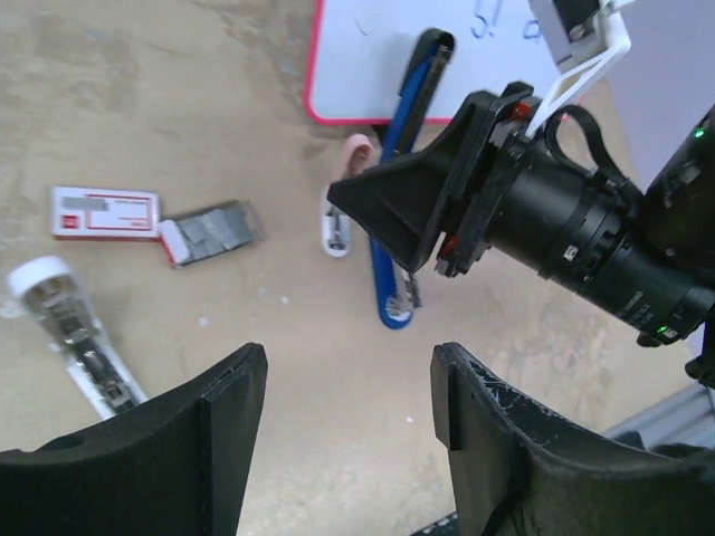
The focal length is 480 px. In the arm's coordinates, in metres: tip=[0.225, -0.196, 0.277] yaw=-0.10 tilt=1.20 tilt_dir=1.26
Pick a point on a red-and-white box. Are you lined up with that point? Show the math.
Red-and-white box: at (95, 214)
Going straight down, the gripper lands at: (200, 397)
Gap right in the image ~ -0.092 m
Gap up in the image ~ 0.124 m
Image right, in the arm's axes = (cos(yaw), sin(yaw)) = (cos(-0.10), sin(-0.10)) = (0.995, -0.100)
Image up, in the arm's axes = (-sin(yaw), cos(yaw)) = (0.100, 0.995)
Move = gap right * image right + gap up * image up = -0.092 * (0.995, -0.100) + 0.124 * (0.100, 0.995) = (-0.079, 0.133) m
Target = tip + move = (0.225, -0.196) + (-0.079, 0.133) = (0.146, -0.063) m
Length of the move = sqrt((-0.079)**2 + 0.133**2) = 0.155 m
Lined up (within 0.02 m)? 0.155 >= 0.02, so no
